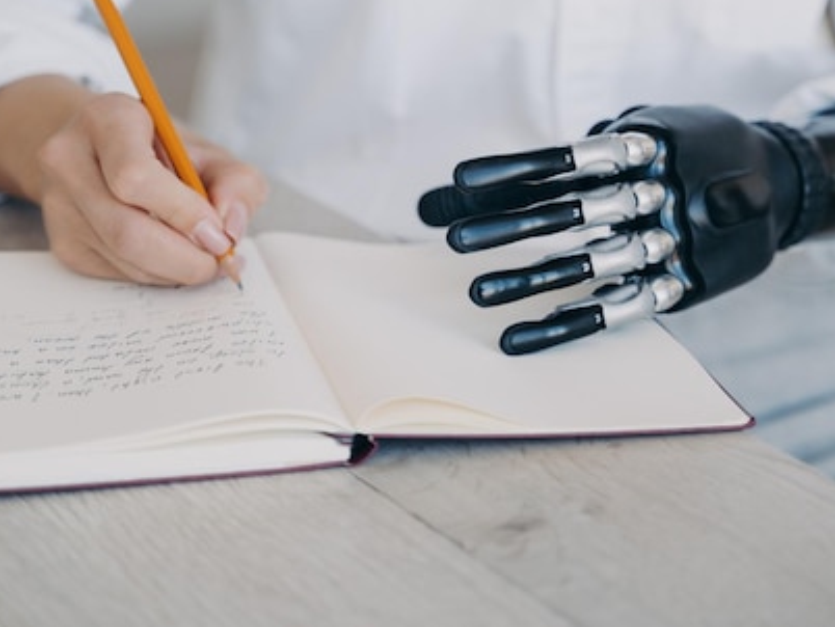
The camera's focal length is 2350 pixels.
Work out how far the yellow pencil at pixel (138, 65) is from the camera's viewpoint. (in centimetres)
86.9 centimetres
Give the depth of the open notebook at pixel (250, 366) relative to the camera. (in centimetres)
76.5 centimetres
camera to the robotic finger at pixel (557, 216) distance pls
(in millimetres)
807 millimetres
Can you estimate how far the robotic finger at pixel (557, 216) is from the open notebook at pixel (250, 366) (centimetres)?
12.1 centimetres
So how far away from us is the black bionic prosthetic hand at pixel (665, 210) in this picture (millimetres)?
840 millimetres
